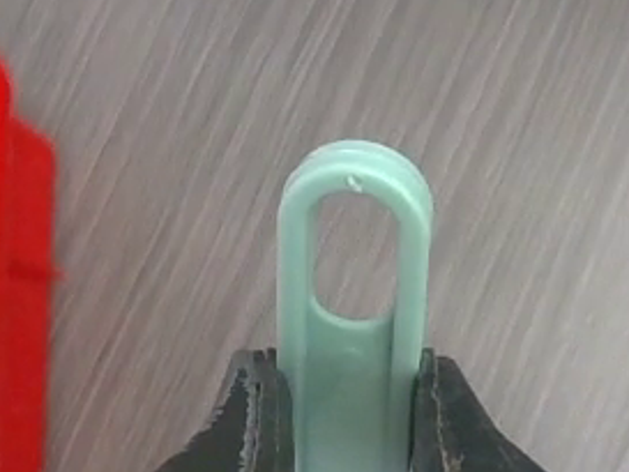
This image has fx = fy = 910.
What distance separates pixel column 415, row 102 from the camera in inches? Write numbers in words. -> fourteen inches
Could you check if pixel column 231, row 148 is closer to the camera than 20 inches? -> yes
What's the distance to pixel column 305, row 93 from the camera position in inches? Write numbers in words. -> fourteen inches
